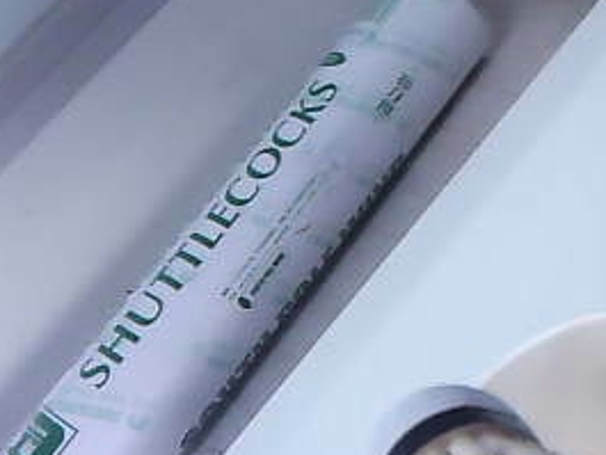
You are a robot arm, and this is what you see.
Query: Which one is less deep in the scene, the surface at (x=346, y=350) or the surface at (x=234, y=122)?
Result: surface at (x=346, y=350)
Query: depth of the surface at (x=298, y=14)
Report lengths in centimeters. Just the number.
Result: 62
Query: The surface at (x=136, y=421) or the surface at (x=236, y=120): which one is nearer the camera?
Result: surface at (x=136, y=421)
